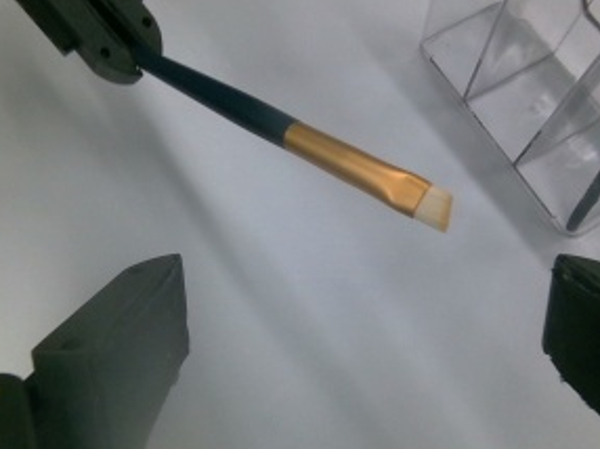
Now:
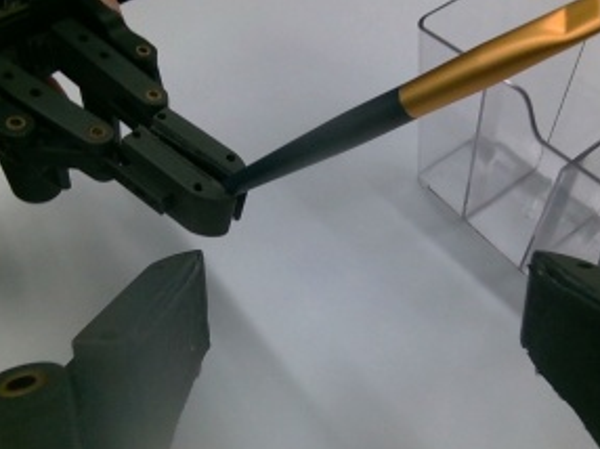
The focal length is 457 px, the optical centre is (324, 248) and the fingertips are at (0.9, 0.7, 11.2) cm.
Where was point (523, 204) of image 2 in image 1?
[531, 93]
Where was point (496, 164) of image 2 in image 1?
[512, 42]
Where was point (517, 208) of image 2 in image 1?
[524, 97]
